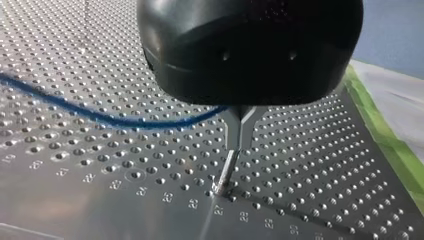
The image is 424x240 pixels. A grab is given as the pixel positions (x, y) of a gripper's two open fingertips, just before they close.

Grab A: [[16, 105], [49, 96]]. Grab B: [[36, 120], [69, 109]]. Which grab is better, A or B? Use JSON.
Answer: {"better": "A", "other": "misses"}

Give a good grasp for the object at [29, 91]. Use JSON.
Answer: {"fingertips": [[7, 113], [54, 90]]}

